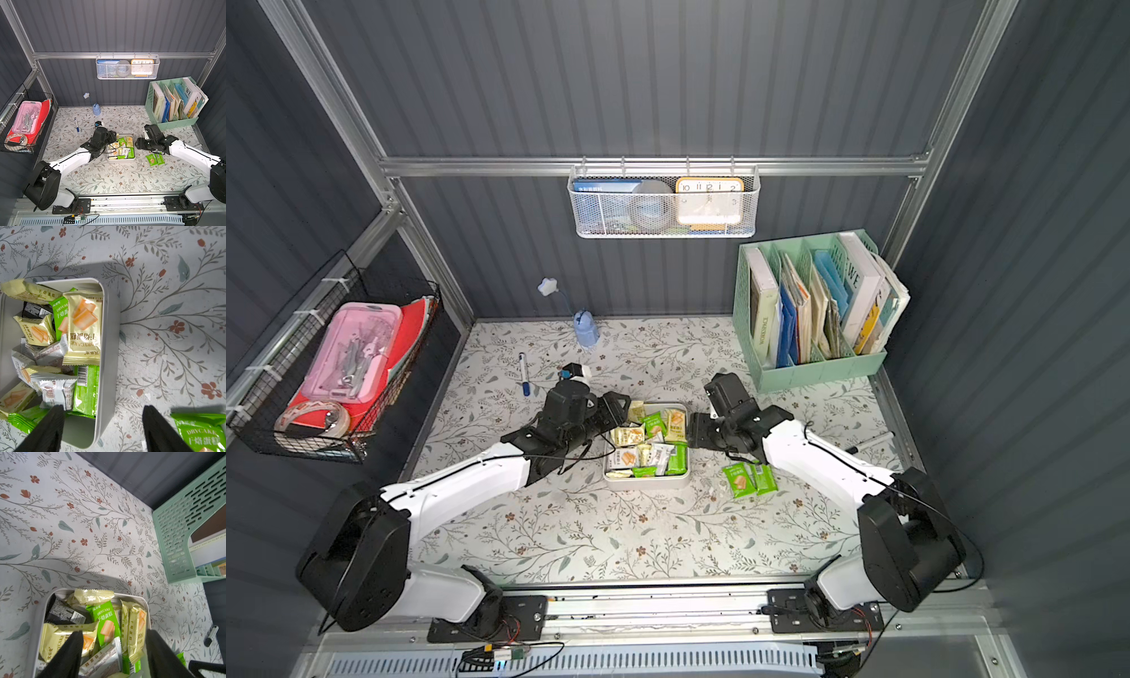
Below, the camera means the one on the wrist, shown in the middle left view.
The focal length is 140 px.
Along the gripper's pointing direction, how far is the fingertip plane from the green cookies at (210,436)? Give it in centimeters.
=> Only counting the approach direction, the green cookies at (210,436) is forward of the fingertip plane by 2.2 cm.
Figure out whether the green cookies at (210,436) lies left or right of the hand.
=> To line up with the green cookies at (210,436), the gripper must shift right.
